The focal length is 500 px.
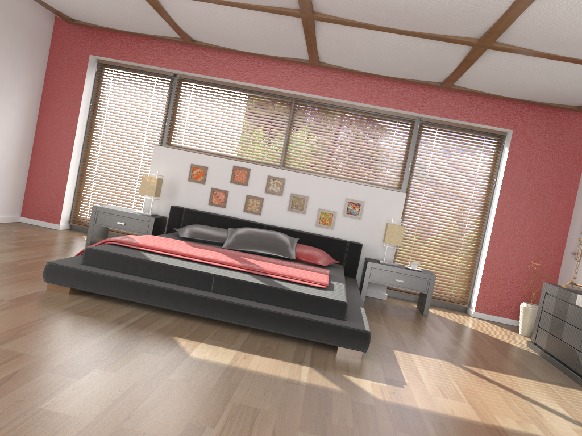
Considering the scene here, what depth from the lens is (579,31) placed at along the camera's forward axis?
325 cm

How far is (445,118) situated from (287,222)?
2.10m

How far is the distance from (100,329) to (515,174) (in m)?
4.58

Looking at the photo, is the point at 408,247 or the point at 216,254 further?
the point at 408,247

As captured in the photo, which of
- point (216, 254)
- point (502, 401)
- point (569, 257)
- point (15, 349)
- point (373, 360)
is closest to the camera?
point (15, 349)

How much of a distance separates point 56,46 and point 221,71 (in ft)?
6.59

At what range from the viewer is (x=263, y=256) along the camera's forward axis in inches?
175

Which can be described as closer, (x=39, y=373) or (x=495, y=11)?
(x=39, y=373)

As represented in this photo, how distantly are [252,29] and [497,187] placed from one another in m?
3.20

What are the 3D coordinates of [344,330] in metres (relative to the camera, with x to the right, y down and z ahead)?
(0.33, 0.71, 3.18)

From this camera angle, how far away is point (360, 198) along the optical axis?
18.3ft

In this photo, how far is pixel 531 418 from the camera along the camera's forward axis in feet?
8.92

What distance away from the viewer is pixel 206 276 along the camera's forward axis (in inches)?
134

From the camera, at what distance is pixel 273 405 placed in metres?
2.24

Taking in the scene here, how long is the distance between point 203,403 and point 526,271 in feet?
14.8

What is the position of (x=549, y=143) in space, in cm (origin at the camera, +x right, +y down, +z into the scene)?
(281, -81, 547)

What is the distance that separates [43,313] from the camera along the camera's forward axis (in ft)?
9.40

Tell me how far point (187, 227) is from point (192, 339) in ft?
7.35

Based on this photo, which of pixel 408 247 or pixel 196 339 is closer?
pixel 196 339

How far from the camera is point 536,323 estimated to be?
4532mm

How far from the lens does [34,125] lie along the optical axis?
5.96m

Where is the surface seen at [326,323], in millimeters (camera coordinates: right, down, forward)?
(225, 671, 3190)

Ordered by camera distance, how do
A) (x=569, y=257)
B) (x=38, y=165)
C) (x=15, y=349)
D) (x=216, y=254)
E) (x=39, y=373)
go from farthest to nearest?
(x=38, y=165) > (x=569, y=257) > (x=216, y=254) > (x=15, y=349) > (x=39, y=373)
